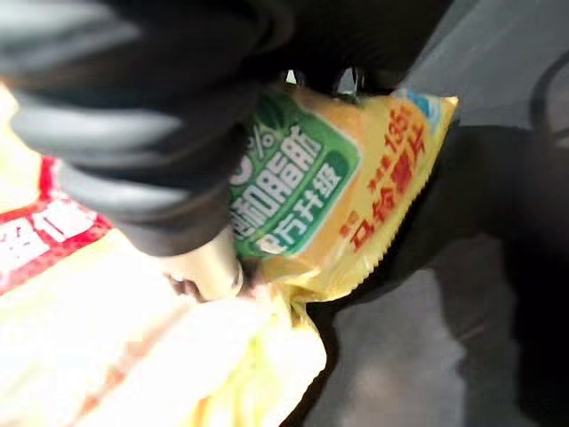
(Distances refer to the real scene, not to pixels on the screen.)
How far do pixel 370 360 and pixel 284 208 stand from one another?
0.322ft

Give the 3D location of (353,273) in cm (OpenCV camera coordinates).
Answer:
(3.2, 1.8, 10.8)

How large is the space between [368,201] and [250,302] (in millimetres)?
63

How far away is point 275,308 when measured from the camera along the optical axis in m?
0.112

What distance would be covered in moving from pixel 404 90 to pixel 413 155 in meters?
0.024

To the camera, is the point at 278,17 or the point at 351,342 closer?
the point at 278,17

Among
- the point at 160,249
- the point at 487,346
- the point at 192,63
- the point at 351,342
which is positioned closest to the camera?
the point at 192,63

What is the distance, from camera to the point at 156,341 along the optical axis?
123 mm

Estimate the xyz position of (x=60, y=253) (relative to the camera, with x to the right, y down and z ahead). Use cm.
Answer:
(-9.9, 1.3, 13.2)

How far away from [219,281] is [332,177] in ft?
0.159

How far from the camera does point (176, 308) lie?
0.122 metres

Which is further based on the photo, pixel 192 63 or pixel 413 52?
pixel 413 52

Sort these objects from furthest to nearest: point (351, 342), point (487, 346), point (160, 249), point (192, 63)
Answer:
point (351, 342) > point (487, 346) > point (160, 249) > point (192, 63)

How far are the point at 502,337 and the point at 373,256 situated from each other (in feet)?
0.183

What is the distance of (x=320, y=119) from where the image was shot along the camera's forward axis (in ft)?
0.275

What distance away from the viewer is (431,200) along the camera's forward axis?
140mm

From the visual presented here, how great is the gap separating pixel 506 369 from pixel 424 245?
0.056 m

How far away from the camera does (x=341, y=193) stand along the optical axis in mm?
91

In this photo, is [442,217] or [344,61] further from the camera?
[442,217]

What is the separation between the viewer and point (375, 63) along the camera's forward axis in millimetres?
75

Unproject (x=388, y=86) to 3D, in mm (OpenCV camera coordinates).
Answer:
(41, -49, 98)

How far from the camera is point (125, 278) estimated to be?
125 mm

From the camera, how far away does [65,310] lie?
125 mm
